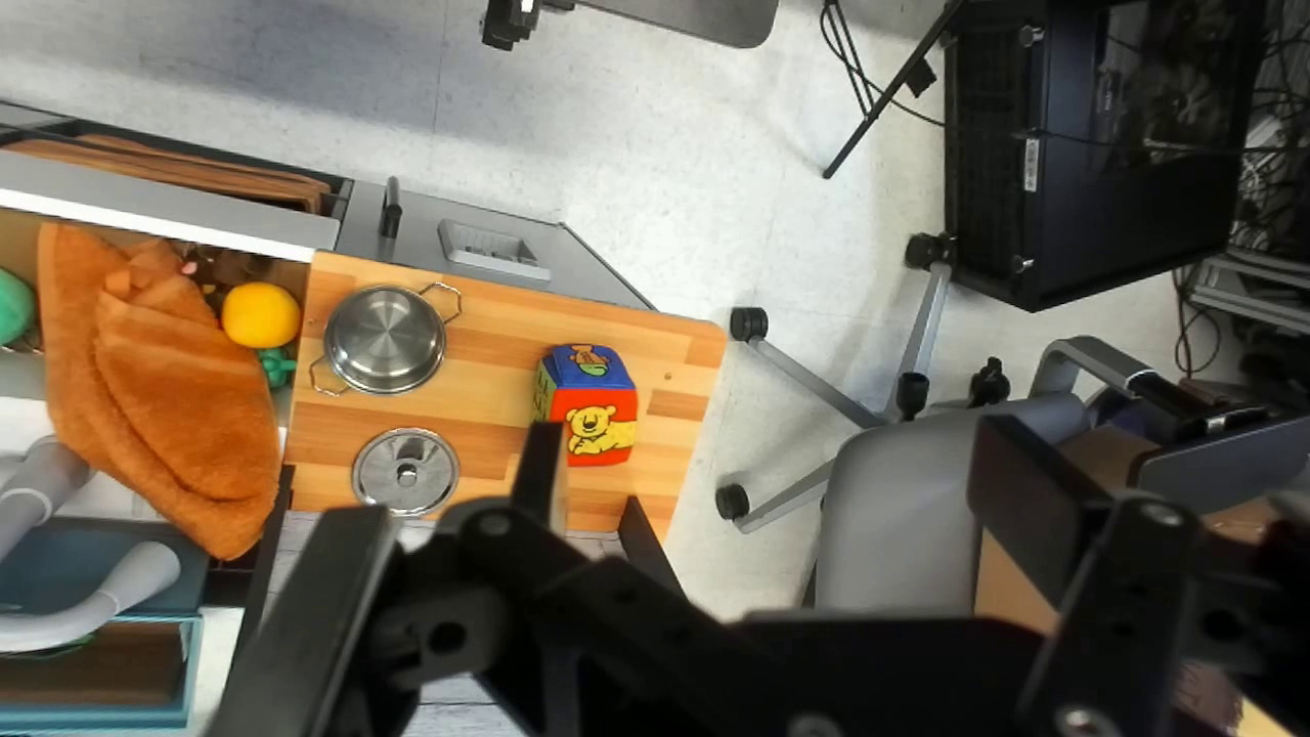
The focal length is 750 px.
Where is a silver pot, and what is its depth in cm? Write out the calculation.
Location: (386, 340)
Edges: (324, 340), (446, 338)
Apparent span = sqrt((446 - 324)^2 + (340 - 338)^2) = 122 px
Real span: about 9.7 cm
Distance = focal length * real span / apparent span = 750 * 9.7 / 122 = 59.6 cm
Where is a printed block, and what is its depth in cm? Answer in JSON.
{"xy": [590, 403], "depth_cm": 62.4}
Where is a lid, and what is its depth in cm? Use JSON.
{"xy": [406, 470], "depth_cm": 70.9}
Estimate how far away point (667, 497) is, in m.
0.808
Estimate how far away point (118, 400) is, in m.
0.599
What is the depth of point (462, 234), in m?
0.879
